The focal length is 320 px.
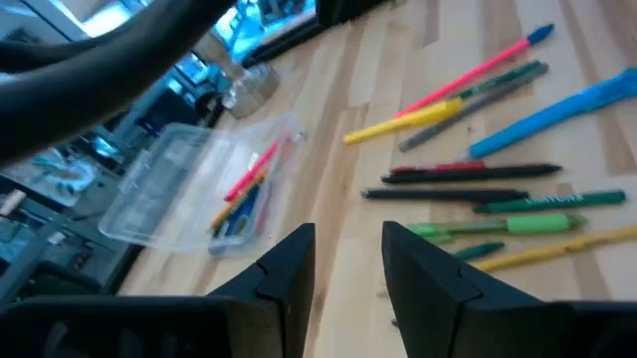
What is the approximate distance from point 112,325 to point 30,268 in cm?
294.5

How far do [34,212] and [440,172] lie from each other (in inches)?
122.78

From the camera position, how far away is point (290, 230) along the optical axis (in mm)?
362

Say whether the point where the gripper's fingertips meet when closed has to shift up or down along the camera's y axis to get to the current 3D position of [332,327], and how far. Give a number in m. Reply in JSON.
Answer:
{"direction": "down", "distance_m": 0.099}

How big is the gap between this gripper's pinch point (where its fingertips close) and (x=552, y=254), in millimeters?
166

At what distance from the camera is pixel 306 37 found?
27.88 inches

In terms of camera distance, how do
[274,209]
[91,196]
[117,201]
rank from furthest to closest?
[91,196] → [117,201] → [274,209]

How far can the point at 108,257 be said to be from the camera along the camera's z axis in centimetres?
275.6

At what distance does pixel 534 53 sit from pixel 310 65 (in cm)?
39.6

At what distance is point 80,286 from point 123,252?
7.835 feet

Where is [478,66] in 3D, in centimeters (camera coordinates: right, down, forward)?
(17.2, -12.7, 34.9)

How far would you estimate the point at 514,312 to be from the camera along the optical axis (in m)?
0.045

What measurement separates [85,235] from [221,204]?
9.341 feet

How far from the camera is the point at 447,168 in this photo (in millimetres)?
282

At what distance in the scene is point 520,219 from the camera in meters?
0.219

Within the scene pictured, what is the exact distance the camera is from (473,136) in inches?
11.64

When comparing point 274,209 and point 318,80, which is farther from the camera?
point 318,80

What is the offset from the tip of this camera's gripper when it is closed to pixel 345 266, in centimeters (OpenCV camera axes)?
(1.2, 5.6, 18.0)

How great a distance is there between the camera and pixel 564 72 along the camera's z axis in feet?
0.922

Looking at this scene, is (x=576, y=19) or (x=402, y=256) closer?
(x=402, y=256)

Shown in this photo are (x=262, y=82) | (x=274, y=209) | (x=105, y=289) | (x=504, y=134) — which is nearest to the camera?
(x=504, y=134)

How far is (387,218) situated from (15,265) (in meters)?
2.857

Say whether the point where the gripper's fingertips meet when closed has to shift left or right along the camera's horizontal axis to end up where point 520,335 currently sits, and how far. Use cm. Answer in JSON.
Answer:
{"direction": "right", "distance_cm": 1.7}

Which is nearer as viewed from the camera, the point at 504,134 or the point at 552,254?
the point at 552,254

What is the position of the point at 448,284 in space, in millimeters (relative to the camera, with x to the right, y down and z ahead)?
(26, 21, 64)

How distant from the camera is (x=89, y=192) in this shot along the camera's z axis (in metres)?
3.365

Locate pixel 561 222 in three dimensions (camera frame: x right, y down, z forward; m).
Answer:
(0.155, 0.026, 0.205)
